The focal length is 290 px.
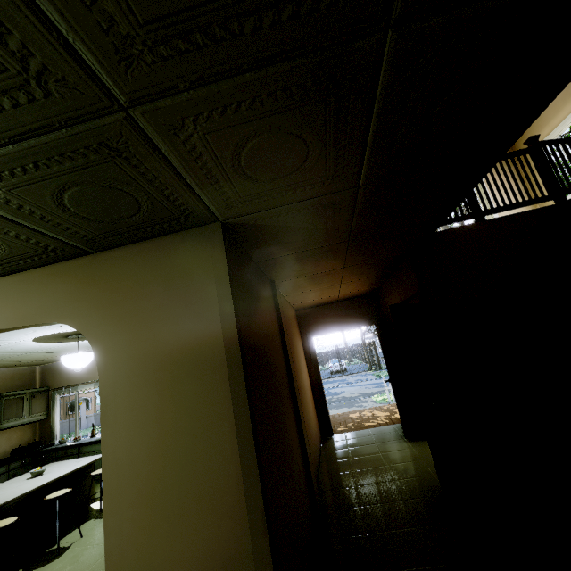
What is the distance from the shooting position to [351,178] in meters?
1.85

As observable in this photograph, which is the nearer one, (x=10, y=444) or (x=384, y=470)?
(x=384, y=470)

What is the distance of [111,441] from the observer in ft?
6.01

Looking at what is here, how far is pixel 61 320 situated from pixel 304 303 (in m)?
4.50

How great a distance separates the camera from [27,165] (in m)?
1.26

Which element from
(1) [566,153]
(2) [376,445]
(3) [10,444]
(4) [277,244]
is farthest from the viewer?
(3) [10,444]

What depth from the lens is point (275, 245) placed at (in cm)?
269

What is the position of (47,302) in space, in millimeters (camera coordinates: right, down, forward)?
(-1770, 123, 2125)

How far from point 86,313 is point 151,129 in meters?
1.49

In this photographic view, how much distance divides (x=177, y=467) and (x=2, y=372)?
7.72 meters

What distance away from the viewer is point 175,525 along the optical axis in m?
1.67

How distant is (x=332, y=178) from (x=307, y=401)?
4124 mm

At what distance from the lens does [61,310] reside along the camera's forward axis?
209 cm

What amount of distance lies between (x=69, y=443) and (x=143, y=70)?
832cm

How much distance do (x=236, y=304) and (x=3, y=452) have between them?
8.10 metres

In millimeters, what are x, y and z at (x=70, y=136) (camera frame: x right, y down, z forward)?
(-874, -605, 1163)

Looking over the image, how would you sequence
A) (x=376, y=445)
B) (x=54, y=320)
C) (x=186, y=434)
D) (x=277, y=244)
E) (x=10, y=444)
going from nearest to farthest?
(x=186, y=434) → (x=54, y=320) → (x=277, y=244) → (x=376, y=445) → (x=10, y=444)

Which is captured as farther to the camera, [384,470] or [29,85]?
[384,470]

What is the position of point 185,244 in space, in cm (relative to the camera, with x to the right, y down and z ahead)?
(-72, -29, 206)

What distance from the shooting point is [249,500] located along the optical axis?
5.38ft

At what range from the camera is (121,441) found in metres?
1.82

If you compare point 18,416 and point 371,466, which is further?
point 18,416

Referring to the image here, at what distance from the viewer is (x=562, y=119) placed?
18.1 ft
